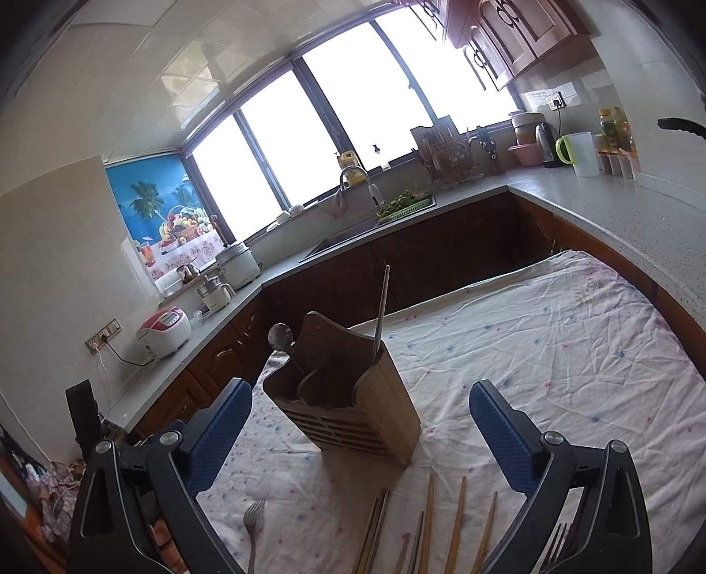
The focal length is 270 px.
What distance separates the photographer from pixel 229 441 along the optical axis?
0.086 metres

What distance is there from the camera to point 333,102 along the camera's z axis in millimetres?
1570

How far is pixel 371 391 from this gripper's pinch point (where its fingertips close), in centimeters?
11.4

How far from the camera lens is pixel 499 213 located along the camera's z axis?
1046 millimetres

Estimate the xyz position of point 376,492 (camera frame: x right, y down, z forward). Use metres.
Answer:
(0.020, 0.212, 0.251)

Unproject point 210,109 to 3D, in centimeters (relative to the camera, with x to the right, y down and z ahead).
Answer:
(-127.3, -165.7, 162.1)

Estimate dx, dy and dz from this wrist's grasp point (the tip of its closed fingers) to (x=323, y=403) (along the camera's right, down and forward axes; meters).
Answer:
(-0.038, 0.068, 0.140)

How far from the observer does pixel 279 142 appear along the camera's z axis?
1805mm

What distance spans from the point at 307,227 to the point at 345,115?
34.82 inches

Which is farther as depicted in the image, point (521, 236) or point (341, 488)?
point (521, 236)

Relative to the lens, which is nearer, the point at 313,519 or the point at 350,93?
the point at 313,519

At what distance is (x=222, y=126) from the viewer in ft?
5.827

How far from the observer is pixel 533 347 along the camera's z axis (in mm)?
317

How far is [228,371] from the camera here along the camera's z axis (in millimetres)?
1171

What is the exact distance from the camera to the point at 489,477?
206mm

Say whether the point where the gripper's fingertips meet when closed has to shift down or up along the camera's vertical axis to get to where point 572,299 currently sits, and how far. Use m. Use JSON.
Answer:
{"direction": "up", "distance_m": 0.042}

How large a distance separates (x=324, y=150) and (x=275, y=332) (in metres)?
1.863

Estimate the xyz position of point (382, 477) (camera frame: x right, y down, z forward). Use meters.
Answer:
(0.027, 0.201, 0.267)

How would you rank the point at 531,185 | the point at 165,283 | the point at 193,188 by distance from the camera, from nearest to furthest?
the point at 531,185, the point at 165,283, the point at 193,188

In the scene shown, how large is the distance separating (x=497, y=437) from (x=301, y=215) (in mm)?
1963

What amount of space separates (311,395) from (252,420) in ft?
0.978

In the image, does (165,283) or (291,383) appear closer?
(291,383)

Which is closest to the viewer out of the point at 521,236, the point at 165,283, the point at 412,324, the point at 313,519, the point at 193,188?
the point at 313,519

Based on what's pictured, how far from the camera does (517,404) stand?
10.35 inches

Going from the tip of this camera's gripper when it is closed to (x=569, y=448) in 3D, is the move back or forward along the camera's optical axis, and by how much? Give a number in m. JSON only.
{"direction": "back", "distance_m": 0.074}

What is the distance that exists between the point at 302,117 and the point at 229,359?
175.0cm

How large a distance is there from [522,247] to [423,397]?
42.02 inches
